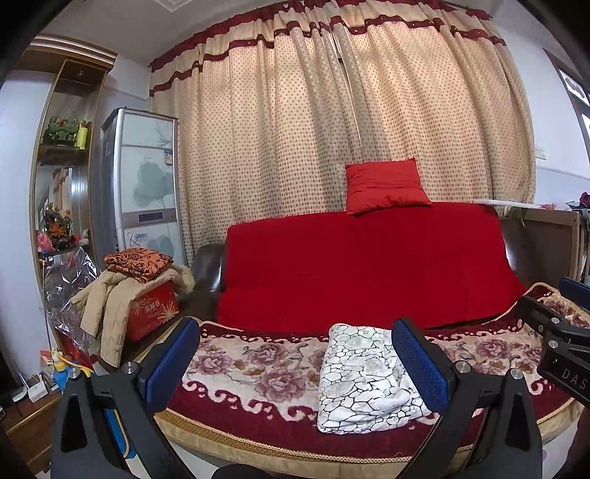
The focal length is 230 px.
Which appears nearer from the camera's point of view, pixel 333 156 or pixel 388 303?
pixel 388 303

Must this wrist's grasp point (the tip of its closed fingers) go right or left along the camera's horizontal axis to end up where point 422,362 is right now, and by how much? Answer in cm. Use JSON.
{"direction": "right", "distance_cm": 5.6}

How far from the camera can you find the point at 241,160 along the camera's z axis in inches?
50.25

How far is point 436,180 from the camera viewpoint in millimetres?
1052

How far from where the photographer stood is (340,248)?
0.96m

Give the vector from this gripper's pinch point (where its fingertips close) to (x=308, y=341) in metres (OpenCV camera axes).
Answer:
(0.050, 0.267, 0.612)

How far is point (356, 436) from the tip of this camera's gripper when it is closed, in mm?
415

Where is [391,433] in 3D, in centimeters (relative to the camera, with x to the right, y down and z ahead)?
(19.7, 36.5, 31.8)

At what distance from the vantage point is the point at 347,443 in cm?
32.9

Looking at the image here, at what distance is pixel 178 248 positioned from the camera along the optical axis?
1382mm

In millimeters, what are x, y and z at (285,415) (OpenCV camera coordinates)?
(-20, 368, 422)

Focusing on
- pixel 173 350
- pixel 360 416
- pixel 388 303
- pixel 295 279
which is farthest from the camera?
pixel 295 279

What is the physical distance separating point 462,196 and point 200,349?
4.820 feet

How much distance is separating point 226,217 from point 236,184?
0.734 feet

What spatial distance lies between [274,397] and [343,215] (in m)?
0.81

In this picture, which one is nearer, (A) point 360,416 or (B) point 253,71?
(A) point 360,416

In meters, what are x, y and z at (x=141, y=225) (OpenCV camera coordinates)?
(-0.908, -0.170, 1.114)

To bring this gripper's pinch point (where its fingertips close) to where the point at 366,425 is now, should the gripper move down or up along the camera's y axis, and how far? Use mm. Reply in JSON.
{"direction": "down", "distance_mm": 306}

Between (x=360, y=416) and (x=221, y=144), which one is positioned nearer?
(x=360, y=416)

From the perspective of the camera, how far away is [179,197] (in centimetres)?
137.6

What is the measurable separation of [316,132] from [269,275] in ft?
2.75

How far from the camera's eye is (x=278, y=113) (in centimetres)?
116.2

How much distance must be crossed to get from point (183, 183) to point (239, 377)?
1.32m

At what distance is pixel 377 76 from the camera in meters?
1.04

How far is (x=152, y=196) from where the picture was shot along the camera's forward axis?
46.34 inches

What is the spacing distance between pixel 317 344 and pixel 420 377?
68.0 centimetres

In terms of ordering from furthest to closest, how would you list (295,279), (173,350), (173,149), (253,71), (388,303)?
(173,149) > (253,71) > (295,279) > (388,303) > (173,350)
